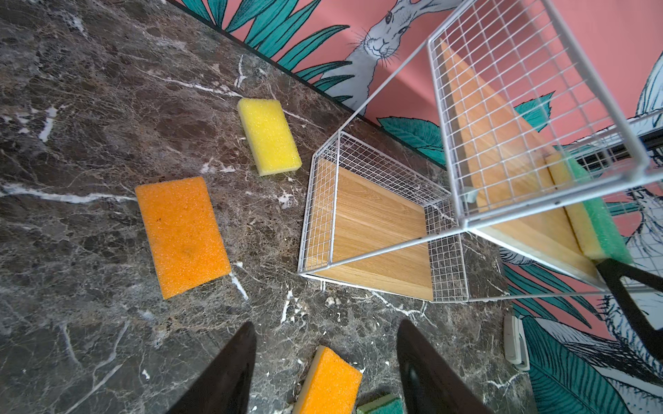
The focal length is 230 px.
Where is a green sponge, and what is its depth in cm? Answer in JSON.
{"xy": [383, 401], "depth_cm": 33.4}
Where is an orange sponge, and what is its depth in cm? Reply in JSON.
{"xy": [190, 256], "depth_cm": 25.5}
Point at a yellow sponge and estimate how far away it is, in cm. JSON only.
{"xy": [277, 158], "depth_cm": 35.7}
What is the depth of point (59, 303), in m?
0.21
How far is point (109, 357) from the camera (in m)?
0.21
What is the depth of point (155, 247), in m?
0.24
